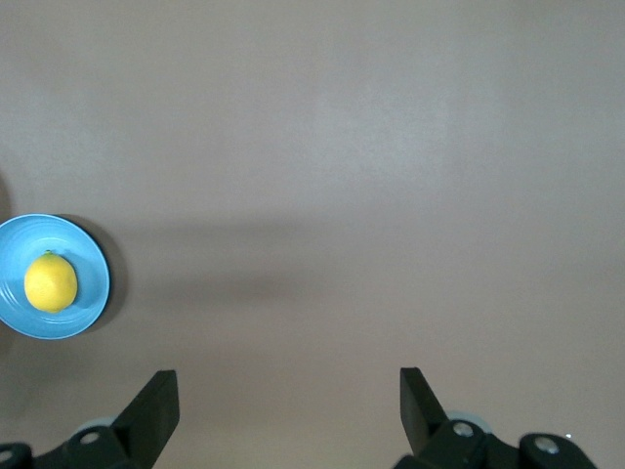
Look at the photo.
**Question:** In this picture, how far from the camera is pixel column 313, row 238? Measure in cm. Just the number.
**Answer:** 58.7

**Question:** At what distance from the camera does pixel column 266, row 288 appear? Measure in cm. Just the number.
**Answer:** 59.9

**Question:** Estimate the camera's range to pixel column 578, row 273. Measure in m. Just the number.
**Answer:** 0.593

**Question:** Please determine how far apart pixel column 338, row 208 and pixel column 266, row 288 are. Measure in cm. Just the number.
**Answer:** 17.0

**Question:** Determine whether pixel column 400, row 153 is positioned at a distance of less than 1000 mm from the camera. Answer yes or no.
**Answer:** yes

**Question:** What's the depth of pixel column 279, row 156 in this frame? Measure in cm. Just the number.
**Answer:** 56.9

